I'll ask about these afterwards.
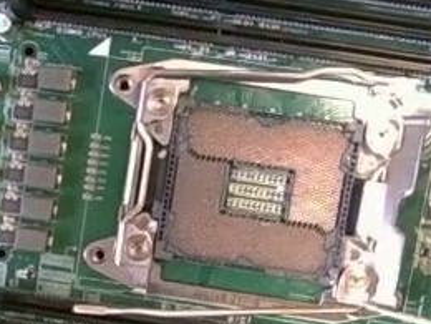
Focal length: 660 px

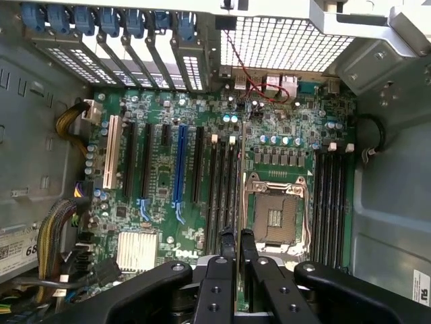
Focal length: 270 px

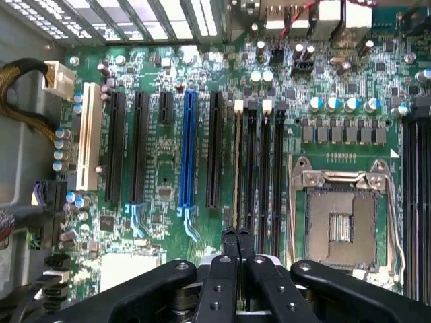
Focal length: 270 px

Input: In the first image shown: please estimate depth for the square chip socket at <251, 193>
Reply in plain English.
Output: The depth is 8.4 inches.
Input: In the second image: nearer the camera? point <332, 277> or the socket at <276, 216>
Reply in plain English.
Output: Point <332, 277> is nearer the lens.
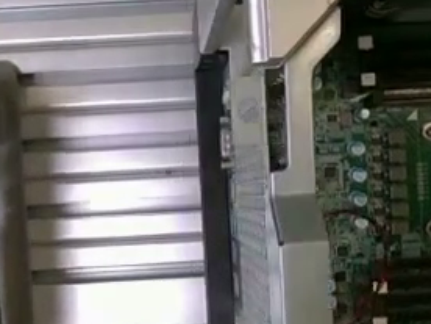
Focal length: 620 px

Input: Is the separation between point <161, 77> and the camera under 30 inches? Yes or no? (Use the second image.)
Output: yes
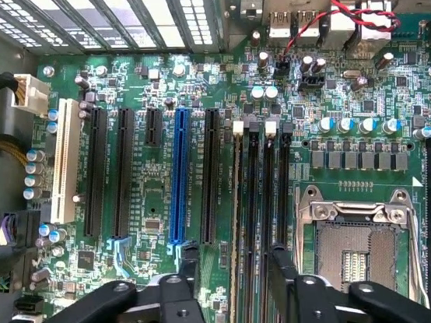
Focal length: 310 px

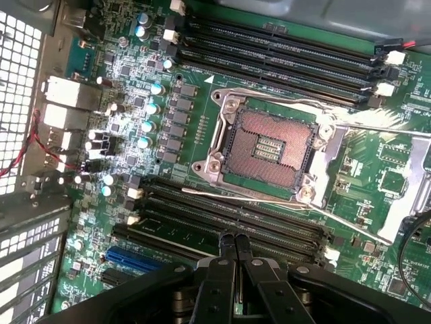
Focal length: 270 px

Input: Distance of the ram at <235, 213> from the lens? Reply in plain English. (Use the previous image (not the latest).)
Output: About 8.0 inches.
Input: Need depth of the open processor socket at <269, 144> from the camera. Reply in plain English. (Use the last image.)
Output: I'd estimate 7.7 inches.
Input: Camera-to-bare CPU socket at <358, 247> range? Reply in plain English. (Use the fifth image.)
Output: Estimated at 7.7 inches.
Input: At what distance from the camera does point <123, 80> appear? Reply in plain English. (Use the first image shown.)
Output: The depth is 8.4 inches.
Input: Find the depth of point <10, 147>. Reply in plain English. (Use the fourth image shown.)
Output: The camera is 14.2 inches from point <10, 147>.
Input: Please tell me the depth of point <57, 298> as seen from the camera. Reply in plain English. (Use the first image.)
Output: It's roughly 8.1 inches from the lens.
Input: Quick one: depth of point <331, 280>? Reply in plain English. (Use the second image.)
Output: I'd estimate 3.7 inches.
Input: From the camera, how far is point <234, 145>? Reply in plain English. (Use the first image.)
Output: 8.4 inches, roughly.
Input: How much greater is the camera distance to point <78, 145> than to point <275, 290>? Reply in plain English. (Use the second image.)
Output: 8.7 inches farther.
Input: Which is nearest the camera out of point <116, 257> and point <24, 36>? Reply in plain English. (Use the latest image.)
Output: Looks like point <24, 36>.
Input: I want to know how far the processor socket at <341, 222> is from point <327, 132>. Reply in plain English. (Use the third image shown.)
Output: Around 2.6 inches.
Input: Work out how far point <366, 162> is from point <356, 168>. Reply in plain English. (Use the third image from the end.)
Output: Estimated: 0.4 inches.
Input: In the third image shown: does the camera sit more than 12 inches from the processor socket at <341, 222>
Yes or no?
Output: no
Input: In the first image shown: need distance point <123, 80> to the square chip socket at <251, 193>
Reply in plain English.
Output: Around 2.2 inches, point to point.
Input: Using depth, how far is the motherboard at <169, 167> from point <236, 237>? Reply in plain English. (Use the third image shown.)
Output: I get 3.6 inches.
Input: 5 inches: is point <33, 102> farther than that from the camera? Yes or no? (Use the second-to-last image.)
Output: yes
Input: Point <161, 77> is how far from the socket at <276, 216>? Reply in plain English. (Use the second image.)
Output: ~8.0 inches
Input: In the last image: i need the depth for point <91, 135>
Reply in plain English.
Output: Maybe 7.9 inches.
